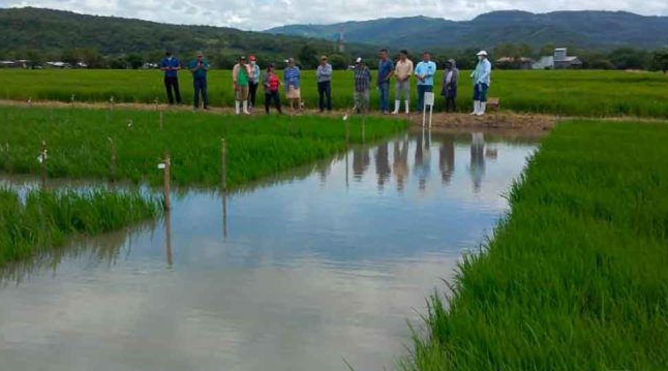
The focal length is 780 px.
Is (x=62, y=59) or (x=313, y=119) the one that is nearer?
(x=313, y=119)

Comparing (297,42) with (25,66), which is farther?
(297,42)

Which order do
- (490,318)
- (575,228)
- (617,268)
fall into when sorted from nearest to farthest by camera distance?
(490,318), (617,268), (575,228)

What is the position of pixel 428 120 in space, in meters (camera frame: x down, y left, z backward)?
(-1.39, -2.01, -16.64)

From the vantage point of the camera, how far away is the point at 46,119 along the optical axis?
14.4 m

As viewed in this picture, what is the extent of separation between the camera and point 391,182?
32.1ft

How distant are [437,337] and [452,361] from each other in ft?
1.59

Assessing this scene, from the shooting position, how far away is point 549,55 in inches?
2804

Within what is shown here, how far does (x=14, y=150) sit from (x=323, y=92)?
8.55 meters

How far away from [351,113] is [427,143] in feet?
13.3

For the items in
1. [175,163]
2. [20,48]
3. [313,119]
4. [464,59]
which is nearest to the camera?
[175,163]

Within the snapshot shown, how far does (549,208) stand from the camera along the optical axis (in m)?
6.20

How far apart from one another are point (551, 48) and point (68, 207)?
79095 mm

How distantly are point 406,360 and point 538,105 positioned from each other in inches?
603

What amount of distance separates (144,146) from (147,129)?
2152 millimetres

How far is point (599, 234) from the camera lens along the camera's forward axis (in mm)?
5202

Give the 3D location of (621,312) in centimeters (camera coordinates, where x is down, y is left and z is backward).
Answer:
(61, -137, -373)

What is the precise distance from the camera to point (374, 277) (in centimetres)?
555

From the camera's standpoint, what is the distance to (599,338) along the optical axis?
332cm

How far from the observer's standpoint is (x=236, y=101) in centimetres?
1690

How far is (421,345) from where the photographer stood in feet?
12.3

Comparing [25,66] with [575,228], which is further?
[25,66]

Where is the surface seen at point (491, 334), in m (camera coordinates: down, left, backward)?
(0.65, -0.69, -3.39)
